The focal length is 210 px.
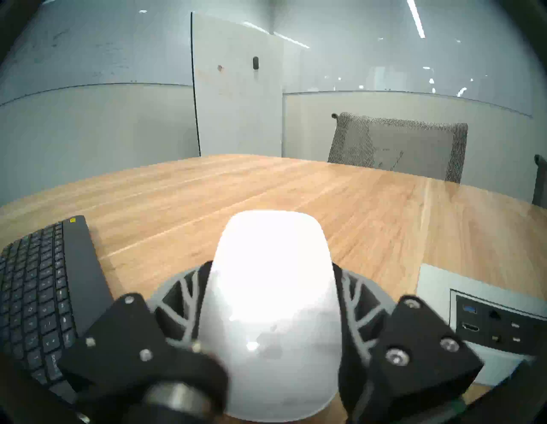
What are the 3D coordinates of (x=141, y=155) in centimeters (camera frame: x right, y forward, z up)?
(-117.2, 178.1, 46.8)

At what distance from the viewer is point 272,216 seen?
0.420 feet

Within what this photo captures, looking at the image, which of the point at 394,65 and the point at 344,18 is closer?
the point at 394,65

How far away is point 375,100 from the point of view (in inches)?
79.02

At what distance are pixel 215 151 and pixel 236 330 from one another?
7.018 ft

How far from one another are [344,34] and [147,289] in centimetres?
281.5

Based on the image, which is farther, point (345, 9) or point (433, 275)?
point (345, 9)

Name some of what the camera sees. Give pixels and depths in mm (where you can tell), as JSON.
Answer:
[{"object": "keyboard", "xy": [38, 296]}, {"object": "mouse", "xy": [272, 296], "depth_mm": 88}]

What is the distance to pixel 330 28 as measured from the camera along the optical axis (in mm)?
2041

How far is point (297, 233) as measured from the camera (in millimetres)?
116

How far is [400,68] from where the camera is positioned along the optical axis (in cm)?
176.3

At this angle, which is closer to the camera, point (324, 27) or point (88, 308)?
point (88, 308)

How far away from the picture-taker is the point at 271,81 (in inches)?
90.48

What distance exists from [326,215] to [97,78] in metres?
2.00

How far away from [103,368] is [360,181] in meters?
0.53

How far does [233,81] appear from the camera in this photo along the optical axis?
194.6 centimetres

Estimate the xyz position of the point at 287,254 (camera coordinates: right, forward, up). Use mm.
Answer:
(9, 104, -24)

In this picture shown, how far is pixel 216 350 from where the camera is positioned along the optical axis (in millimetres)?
75
